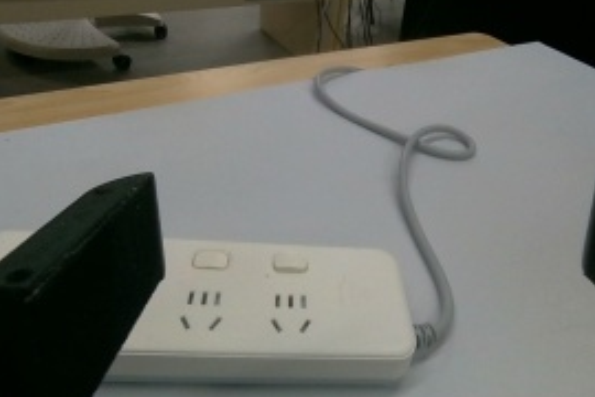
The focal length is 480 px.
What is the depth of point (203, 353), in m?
0.211
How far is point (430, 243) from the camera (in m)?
0.327
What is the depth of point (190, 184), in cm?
34.6
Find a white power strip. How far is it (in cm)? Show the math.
Pixel: (267, 312)
Endpoints: (261, 380), (264, 246)
Apparent size = sqrt((264 - 261)^2 + (380 - 246)^2) = 134 px
Real size ≈ 6.9 cm
Depth = focal length * real size / apparent size = 480 * 6.9 / 134 = 24.7 cm
